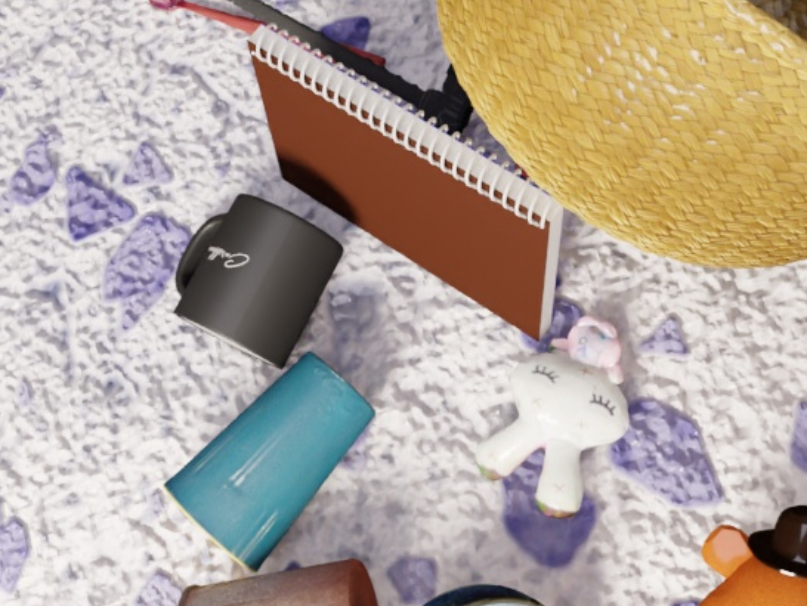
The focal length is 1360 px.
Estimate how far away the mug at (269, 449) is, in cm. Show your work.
Opposite edges: (347, 382), (204, 532)
Actual span: about 12.8 cm
Span in pixels = sqrt((347 - 204)^2 + (532 - 382)^2) = 207 px
Depth = focal length * actual span / span in pixels = 1360 * 12.8 / 207 = 84.1 cm
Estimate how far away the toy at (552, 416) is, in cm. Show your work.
Opposite edges: (591, 317), (492, 479)
Actual span: about 11.6 cm
Span in pixels = sqrt((591 - 492)^2 + (479 - 317)^2) = 190 px
Depth = focal length * actual span / span in pixels = 1360 * 11.6 / 190 = 83.0 cm
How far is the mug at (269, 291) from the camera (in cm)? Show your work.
Opposite edges: (286, 209), (220, 337)
Actual span: about 9.3 cm
Span in pixels = sqrt((286 - 220)^2 + (337 - 209)^2) = 144 px
Depth = focal length * actual span / span in pixels = 1360 * 9.3 / 144 = 87.8 cm
